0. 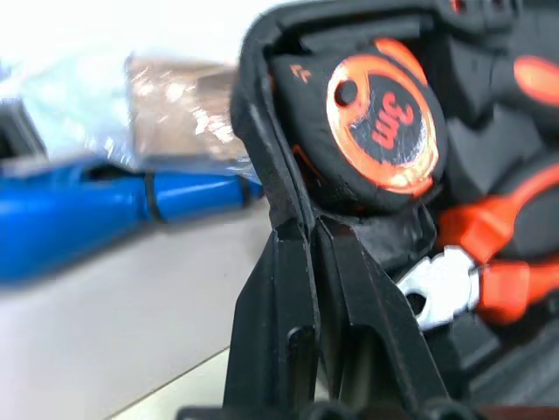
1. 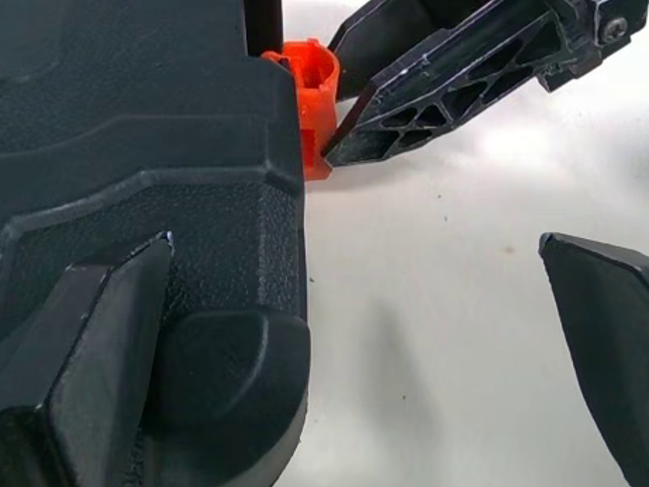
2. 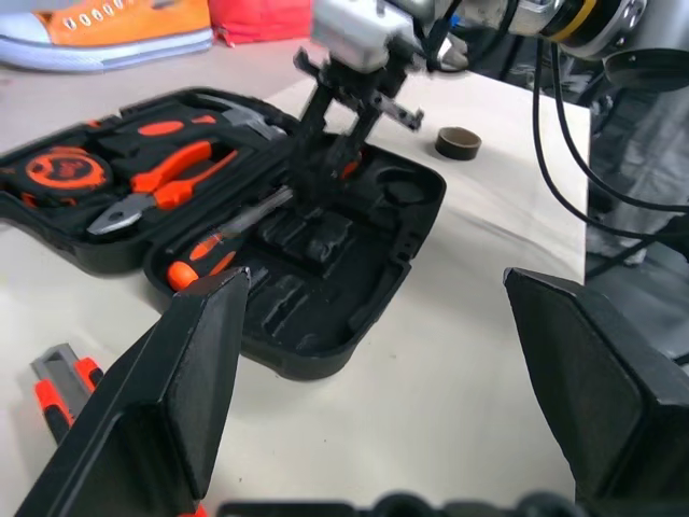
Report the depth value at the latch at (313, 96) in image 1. ~0.16 metres
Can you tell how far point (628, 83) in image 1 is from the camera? ~0.24 metres
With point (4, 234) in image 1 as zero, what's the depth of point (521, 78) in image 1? ~0.06 metres
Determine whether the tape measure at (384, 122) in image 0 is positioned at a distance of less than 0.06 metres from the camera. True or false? false
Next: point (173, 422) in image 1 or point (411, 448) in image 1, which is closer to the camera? point (173, 422) in image 1
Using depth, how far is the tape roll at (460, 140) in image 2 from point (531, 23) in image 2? ~0.20 metres
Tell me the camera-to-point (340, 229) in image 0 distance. ~0.09 metres
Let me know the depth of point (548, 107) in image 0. ~0.13 metres
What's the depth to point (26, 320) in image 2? ~0.22 metres
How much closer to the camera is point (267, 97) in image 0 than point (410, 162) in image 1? 0.10 metres
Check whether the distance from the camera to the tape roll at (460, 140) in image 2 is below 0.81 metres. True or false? true
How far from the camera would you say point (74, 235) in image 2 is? ~0.25 metres
